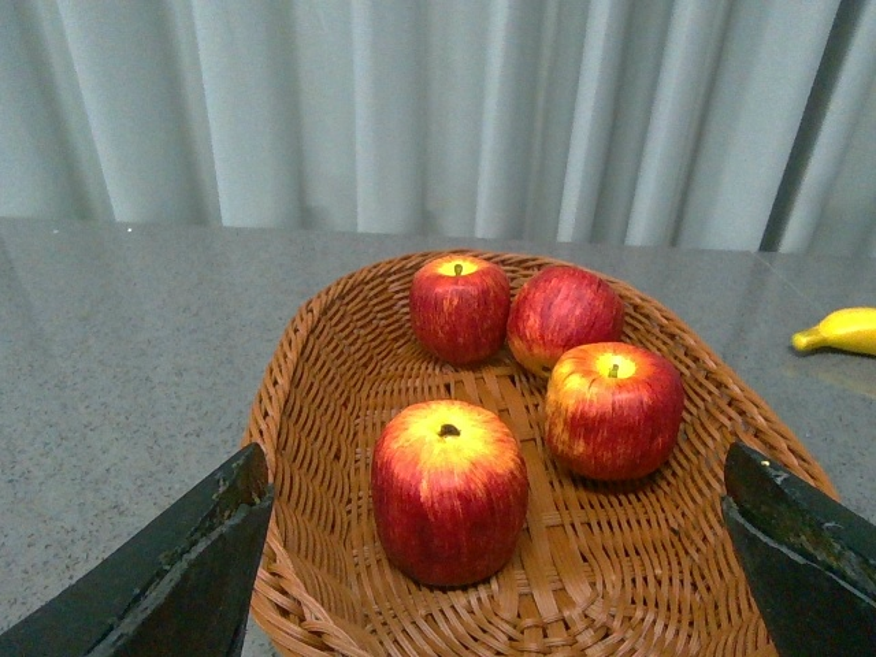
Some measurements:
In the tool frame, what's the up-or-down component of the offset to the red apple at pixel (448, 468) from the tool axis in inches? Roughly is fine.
down by 3 inches
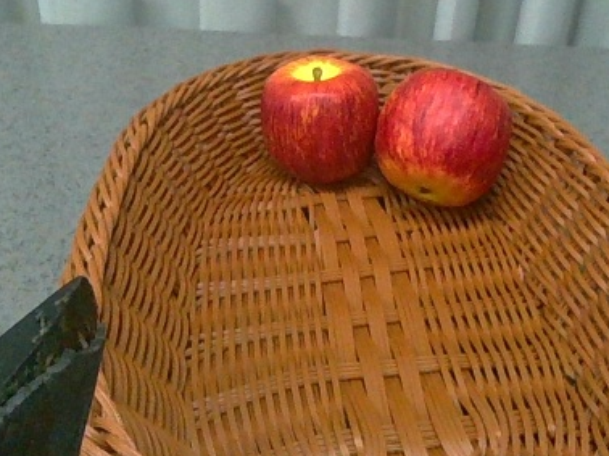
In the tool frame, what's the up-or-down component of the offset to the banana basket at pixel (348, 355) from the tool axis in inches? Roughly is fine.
down by 6 inches
